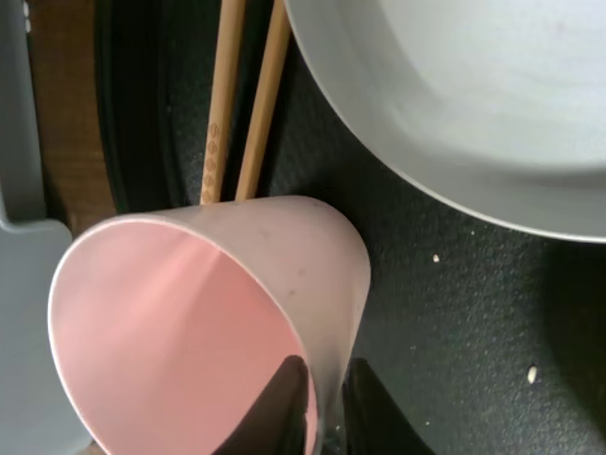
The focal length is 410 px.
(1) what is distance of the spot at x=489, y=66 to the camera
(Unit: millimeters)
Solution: It's roughly 125 millimeters from the lens.
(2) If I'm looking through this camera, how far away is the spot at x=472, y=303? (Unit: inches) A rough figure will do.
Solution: Close to 6 inches.
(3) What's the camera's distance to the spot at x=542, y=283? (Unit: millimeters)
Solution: The camera is 133 millimeters from the spot at x=542, y=283.
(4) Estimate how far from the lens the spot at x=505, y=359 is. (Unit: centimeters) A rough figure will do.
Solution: It's about 14 centimeters away.
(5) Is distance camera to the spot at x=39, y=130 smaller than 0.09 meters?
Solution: no
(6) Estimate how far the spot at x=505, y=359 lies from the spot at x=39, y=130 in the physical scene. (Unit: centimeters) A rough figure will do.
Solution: It comes to 25 centimeters.
